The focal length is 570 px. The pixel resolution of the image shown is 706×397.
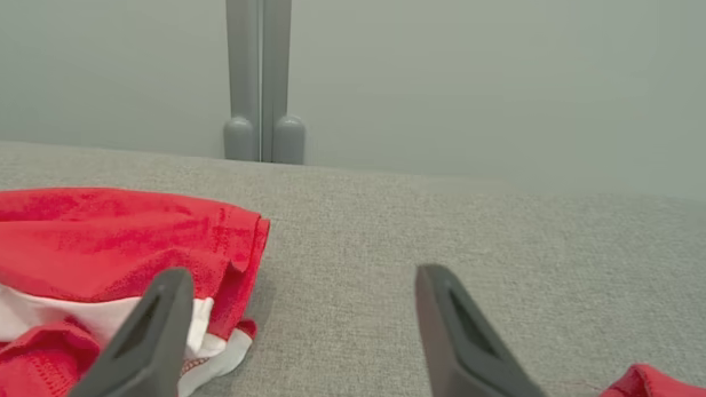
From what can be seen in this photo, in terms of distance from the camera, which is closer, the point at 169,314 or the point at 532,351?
the point at 169,314

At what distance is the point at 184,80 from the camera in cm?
66.5

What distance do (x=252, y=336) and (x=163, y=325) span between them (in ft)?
0.52

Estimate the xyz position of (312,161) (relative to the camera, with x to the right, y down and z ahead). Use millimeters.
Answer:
(-54, -48, 742)

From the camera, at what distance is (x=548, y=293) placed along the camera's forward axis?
0.30m

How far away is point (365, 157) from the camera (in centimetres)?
74.4

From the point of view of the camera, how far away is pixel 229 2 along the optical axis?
2.041 ft

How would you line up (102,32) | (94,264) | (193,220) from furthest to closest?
(102,32) → (193,220) → (94,264)

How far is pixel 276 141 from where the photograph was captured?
0.71 metres

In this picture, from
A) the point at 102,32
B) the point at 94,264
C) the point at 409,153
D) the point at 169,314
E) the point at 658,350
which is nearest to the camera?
the point at 169,314

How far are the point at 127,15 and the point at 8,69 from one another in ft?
0.56

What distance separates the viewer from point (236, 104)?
69.0cm

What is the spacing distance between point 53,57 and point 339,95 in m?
0.34

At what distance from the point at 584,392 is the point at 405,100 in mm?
498

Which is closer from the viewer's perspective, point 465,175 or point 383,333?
point 383,333

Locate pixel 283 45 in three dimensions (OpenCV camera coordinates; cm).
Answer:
(-8.2, -17.7, 65.6)

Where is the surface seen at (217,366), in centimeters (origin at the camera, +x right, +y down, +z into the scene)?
(-5.6, 7.0, 22.5)

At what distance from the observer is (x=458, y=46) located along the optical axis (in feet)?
2.19

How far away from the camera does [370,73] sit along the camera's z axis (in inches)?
26.82

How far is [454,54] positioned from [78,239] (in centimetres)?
53.8

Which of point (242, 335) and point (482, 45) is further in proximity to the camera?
point (482, 45)

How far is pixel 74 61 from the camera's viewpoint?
2.107 feet

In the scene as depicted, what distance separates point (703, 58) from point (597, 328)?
0.54 meters
